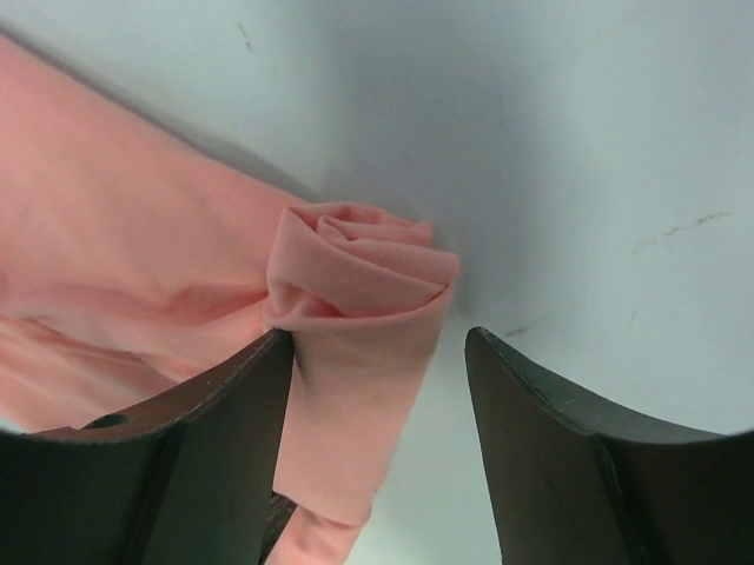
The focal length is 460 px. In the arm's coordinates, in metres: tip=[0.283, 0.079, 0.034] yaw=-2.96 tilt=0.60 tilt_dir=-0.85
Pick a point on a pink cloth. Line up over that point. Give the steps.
Pink cloth: at (150, 259)
Going straight down, the gripper lands at: (378, 337)
Error right in the picture ≈ -0.092 m
Error up in the picture ≈ 0.017 m
Picture right, in the arm's axes = (cos(yaw), sin(yaw)) = (cos(-2.96), sin(-2.96)) = (-0.984, -0.181)
Picture up, in the arm's axes = (-sin(yaw), cos(yaw)) = (0.181, -0.984)
Move = error right × picture right + error up × picture up = -0.092 × (-0.984, -0.181) + 0.017 × (0.181, -0.984) = (0.094, 0.000) m
Goal = tip + move = (0.283, 0.079) + (0.094, 0.000) = (0.377, 0.079) m
Distance to move = √(0.094² + 0.000²) = 0.094 m
Lined up already (within 0.02 m)? 0.094 ≥ 0.02, so no
